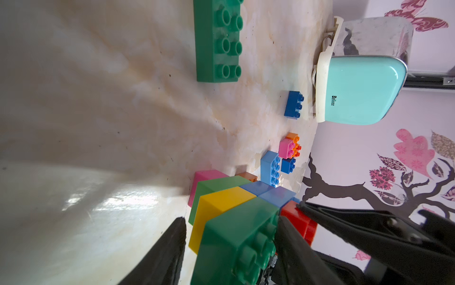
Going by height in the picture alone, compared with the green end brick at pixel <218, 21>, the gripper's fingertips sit lower.
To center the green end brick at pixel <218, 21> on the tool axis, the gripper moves 0.3 inches left and 4.1 inches up.
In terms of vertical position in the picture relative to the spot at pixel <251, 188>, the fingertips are further down.
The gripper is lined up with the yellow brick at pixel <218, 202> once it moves 0.2 inches left and 0.5 inches up.
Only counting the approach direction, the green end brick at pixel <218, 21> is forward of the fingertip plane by 2.5 inches.
